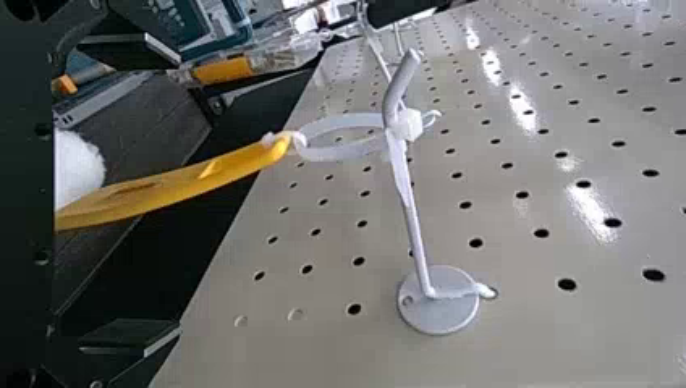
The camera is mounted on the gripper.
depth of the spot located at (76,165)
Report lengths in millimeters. roughly 163 millimetres
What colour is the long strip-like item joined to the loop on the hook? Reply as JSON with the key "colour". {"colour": "yellow"}
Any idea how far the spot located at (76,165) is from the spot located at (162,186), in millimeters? roughly 78 millimetres
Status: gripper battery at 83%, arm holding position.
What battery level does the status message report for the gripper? The gripper battery is at 83%.
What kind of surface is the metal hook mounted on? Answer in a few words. A pale perforated panel
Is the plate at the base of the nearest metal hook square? No, the plate at the base of the hook is round.
